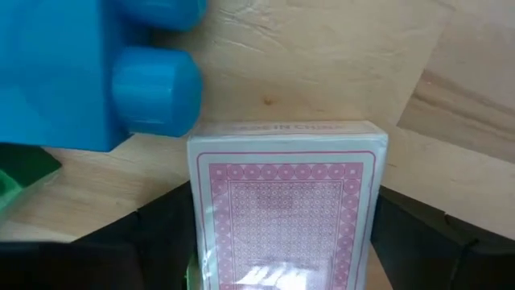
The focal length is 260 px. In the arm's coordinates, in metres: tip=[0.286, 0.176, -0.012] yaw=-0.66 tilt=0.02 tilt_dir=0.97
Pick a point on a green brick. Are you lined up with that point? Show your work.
Green brick: pixel (19, 181)
Where the gripper would land: (282, 191)
Error right in the image ≈ -0.091 m
Error up in the image ≈ 0.013 m
Image right, in the arm's axes = (cos(yaw), sin(yaw)) = (cos(-0.66), sin(-0.66)) = (0.790, -0.613)
Image up, in the arm's axes = (-sin(yaw), cos(yaw)) = (0.613, 0.790)
Move = error right × image right + error up × image up = -0.091 × (0.790, -0.613) + 0.013 × (0.613, 0.790) = (-0.064, 0.066) m
Goal = tip + move = (0.286, 0.176) + (-0.064, 0.066) = (0.222, 0.242) m
Length of the move = √((-0.064)² + 0.066²) = 0.092 m
Lined up (within 0.02 m)? 0.092 ≥ 0.02, so no
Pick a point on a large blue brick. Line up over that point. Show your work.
Large blue brick: pixel (88, 72)
Where the gripper would land: (282, 191)
Error right in the image ≈ -0.051 m
Error up in the image ≈ 0.050 m
Image right, in the arm's axes = (cos(yaw), sin(yaw)) = (cos(-0.66), sin(-0.66)) = (0.790, -0.613)
Image up, in the arm's axes = (-sin(yaw), cos(yaw)) = (0.613, 0.790)
Move = error right × image right + error up × image up = -0.051 × (0.790, -0.613) + 0.050 × (0.613, 0.790) = (-0.010, 0.071) m
Goal = tip + move = (0.286, 0.176) + (-0.010, 0.071) = (0.276, 0.247) m
Length of the move = √((-0.010)² + 0.071²) = 0.072 m
Already lined up (within 0.02 m)? 0.072 ≥ 0.02, so no
